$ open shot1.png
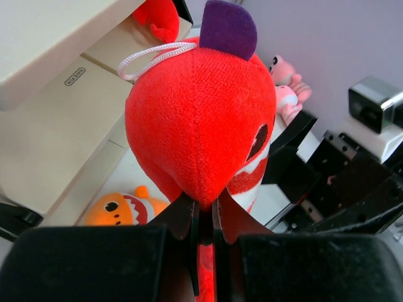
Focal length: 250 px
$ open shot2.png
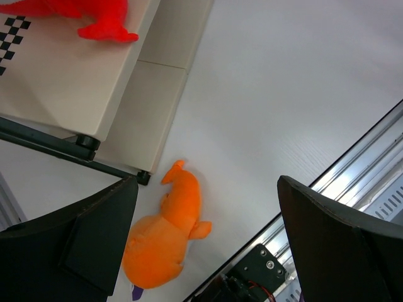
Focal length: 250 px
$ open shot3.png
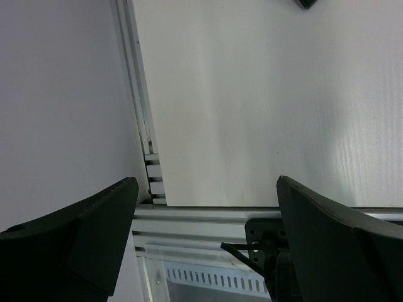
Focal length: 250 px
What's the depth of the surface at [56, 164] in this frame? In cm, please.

32.6 cm

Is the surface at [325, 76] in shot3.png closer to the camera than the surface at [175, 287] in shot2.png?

Yes

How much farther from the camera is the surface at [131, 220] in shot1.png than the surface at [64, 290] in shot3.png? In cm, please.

35.2 cm

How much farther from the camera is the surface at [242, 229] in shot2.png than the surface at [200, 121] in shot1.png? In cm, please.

34.3 cm

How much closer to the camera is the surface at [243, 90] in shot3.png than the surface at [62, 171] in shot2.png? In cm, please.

20.1 cm

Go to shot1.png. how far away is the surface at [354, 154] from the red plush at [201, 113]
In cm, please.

20.7 cm

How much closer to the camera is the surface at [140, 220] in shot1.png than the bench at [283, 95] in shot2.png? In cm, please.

6.7 cm

